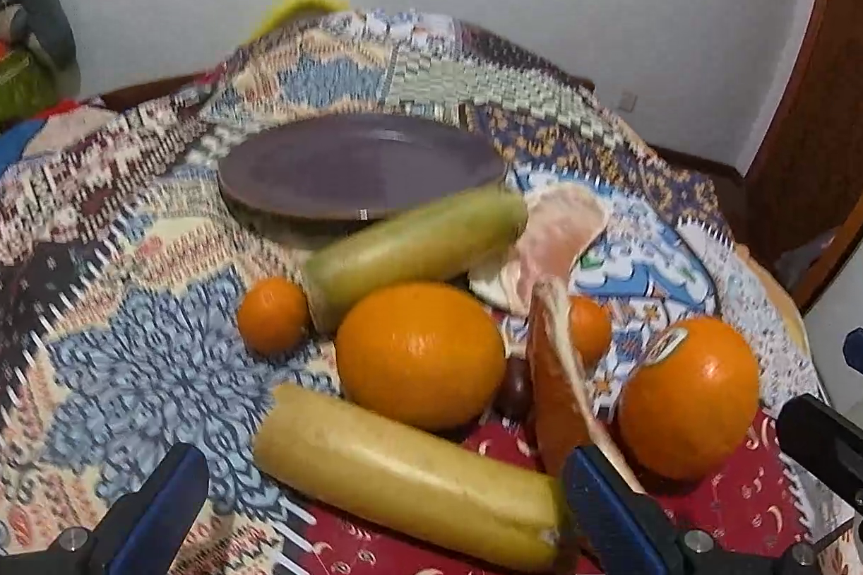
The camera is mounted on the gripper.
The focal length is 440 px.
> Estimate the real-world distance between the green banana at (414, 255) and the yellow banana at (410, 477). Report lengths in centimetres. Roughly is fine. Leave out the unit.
10
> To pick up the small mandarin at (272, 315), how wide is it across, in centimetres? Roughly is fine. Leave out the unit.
3
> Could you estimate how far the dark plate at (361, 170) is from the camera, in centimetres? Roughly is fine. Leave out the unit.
28
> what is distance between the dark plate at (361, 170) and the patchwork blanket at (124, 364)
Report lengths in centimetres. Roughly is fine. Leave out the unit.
19
